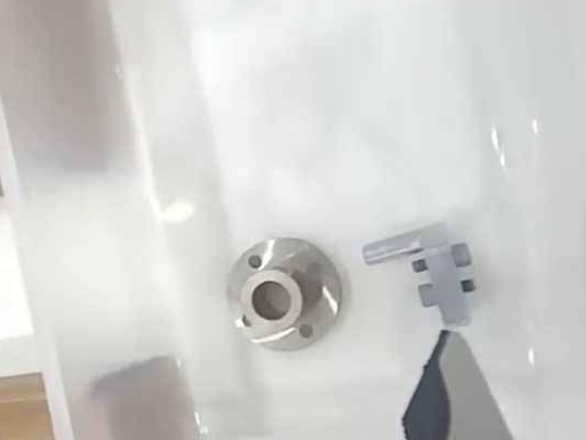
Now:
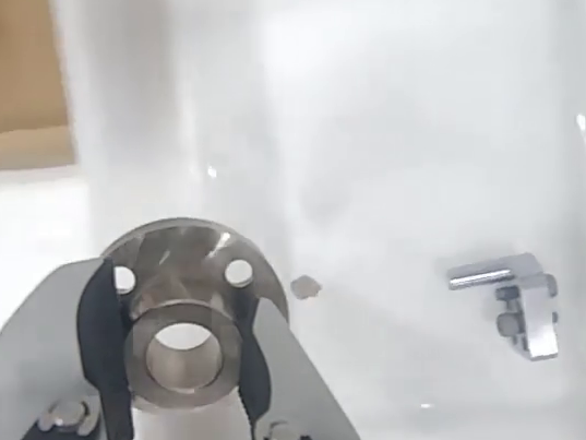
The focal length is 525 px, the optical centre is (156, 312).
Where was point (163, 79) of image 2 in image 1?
[115, 103]
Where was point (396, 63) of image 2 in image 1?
[306, 61]
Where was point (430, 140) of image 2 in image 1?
[344, 126]
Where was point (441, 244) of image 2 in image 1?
[364, 222]
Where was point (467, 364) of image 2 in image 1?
[402, 336]
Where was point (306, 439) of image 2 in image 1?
moved
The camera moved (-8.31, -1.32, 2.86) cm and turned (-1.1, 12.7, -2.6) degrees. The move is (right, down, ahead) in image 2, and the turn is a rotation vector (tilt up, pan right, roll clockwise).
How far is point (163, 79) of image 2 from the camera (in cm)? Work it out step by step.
In image 1: (115, 103)
Lens distortion: small
With the camera's turn undone = (115, 103) rotated by (1.1, -12.7, 2.6) degrees = (4, 78)
Shift in x = 4 - 163 = -159 px
Pixels from centre = 4 - 156 = -152 px
Depth = (focal length * move right - pixels from centre * move ahead) / shift = (525 * (-8.31) - (-152) * 2.86) / (-159) = (-4362.75 - (-434.72)) / (-159) = -3928.03 / (-159) = 24.7 cm
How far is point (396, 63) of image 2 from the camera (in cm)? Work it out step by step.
In image 1: (306, 61)
Lens distortion: small
With the camera's turn undone = (306, 61) rotated by (1.1, -12.7, 2.6) degrees = (198, 63)
Shift in x = 198 - 396 = -198 px
Pixels from centre = 198 - 156 = 42 px
Depth = (focal length * move right - pixels from centre * move ahead) / shift = (525 * (-8.31) - 42 * 2.86) / (-198) = (-4362.75 - 120.12) / (-198) = -4482.87 / (-198) = 22.6 cm
